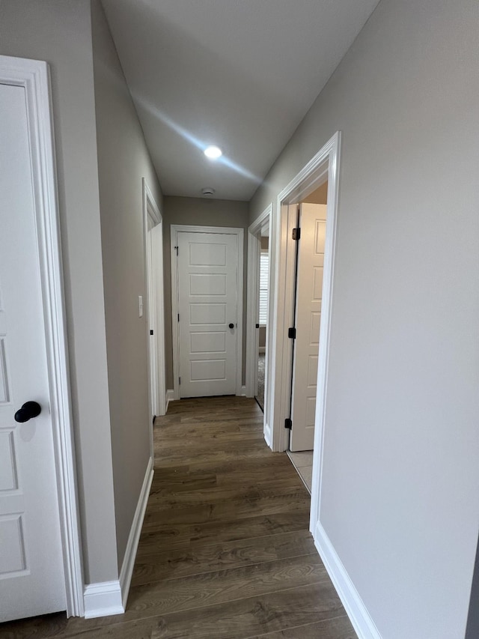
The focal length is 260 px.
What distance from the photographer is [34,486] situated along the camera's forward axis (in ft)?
3.49

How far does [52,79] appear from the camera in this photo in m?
0.90

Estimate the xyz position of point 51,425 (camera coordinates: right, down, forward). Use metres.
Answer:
(-0.74, 0.42, 1.03)

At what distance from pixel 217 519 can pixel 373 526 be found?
1007mm

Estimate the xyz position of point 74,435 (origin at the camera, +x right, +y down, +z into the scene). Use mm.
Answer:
(-659, 463, 1048)

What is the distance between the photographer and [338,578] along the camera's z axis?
1.25 m

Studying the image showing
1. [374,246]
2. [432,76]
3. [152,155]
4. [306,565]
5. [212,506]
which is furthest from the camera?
[152,155]

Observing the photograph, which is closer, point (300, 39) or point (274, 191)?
point (300, 39)

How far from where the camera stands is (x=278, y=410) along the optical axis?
2314 mm

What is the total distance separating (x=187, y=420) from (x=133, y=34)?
2901mm

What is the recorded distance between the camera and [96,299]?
1.01 m

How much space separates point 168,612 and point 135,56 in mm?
2533

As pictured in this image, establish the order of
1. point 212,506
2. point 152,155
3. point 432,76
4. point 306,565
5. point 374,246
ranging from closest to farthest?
point 432,76 < point 374,246 < point 306,565 < point 212,506 < point 152,155

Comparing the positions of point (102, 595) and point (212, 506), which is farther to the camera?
point (212, 506)

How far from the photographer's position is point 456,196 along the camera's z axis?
0.70 metres

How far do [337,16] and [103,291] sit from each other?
140cm

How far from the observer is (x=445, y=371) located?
29.0 inches

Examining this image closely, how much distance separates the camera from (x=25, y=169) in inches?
36.4

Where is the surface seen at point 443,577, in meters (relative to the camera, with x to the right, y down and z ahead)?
(0.57, 0.72, 0.73)

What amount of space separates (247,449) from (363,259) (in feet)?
6.44

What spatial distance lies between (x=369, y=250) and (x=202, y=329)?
2.55 metres

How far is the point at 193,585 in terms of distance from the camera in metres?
1.27
